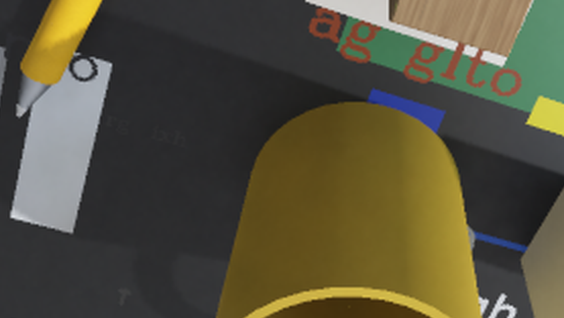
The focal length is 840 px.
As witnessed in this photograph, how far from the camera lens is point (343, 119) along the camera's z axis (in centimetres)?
29.5

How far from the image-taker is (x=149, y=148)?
323 mm

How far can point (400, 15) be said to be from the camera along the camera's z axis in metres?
0.25

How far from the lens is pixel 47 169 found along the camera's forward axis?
1.090 feet

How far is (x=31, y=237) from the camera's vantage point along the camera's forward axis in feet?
1.15

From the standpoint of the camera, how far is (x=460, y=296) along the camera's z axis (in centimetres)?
23.4

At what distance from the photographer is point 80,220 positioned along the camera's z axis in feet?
1.13
